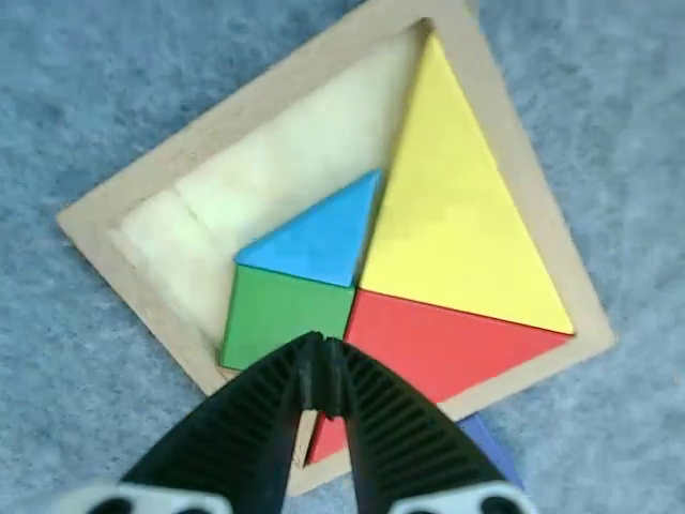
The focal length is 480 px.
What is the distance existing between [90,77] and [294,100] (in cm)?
5.3

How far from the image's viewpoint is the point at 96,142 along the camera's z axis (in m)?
0.132

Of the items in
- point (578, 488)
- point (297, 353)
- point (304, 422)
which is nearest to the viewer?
point (297, 353)

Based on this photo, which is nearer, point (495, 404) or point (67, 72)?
point (67, 72)

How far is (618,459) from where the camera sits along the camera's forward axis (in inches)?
7.04

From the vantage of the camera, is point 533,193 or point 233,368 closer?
point 533,193

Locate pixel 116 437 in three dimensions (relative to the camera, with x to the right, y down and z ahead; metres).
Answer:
(-0.084, 0.063, 0.170)

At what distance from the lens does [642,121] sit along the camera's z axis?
0.432 ft

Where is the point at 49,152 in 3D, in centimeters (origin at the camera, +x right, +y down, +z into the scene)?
(-8.3, -2.9, 13.2)

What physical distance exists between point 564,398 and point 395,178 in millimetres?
102

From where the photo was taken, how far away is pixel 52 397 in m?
0.163

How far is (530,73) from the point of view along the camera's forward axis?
0.126 m

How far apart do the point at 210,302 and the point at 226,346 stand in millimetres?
14

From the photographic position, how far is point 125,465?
0.574ft

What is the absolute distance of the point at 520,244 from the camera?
13.5cm

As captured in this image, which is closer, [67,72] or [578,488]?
[67,72]

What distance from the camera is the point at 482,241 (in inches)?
5.28

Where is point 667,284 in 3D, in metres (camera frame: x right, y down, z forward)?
(0.098, 0.008, 0.152)

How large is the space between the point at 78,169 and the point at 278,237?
2.31 inches

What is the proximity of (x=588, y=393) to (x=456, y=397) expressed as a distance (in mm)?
49

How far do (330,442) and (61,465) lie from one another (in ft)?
0.326

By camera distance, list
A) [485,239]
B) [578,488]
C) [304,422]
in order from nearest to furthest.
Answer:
[485,239] < [304,422] < [578,488]

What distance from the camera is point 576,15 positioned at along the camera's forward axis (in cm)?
12.1
